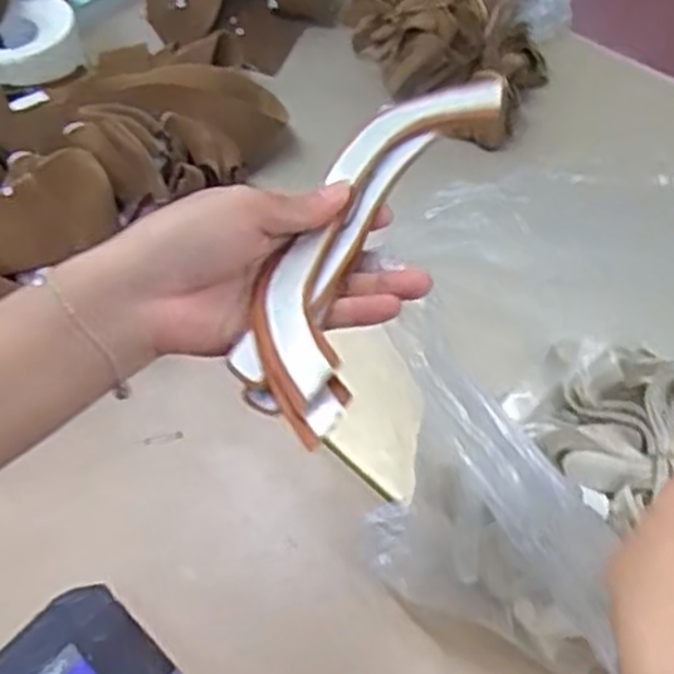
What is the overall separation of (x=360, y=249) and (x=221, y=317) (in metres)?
0.077

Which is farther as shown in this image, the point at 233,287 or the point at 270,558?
the point at 270,558

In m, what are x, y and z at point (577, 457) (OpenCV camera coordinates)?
(0.140, 0.069, 0.516)

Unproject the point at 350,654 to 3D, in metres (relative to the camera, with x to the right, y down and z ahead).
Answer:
(0.009, 0.203, 0.592)

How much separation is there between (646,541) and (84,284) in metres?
0.253

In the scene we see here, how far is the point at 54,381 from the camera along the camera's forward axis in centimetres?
36.5

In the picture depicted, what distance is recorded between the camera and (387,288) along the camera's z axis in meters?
0.410

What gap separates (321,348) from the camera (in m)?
0.370

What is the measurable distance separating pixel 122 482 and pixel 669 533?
1.417ft

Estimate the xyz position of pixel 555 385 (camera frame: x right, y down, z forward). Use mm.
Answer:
(137, 30, 556)

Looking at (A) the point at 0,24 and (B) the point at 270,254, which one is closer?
(B) the point at 270,254

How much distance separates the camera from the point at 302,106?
0.926m

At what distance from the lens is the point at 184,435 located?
2.252ft

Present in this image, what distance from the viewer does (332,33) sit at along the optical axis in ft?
3.125

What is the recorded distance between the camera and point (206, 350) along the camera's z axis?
0.390 metres

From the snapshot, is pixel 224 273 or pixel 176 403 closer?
pixel 224 273

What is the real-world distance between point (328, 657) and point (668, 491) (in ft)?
0.968

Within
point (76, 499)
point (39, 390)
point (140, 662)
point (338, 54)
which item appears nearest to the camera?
point (39, 390)

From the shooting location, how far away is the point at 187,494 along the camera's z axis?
0.661m

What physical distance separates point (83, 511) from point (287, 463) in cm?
15.5

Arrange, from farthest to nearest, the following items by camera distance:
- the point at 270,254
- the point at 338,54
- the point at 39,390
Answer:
the point at 338,54
the point at 270,254
the point at 39,390

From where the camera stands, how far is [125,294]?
36.9 centimetres

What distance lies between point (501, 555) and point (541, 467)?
104 mm
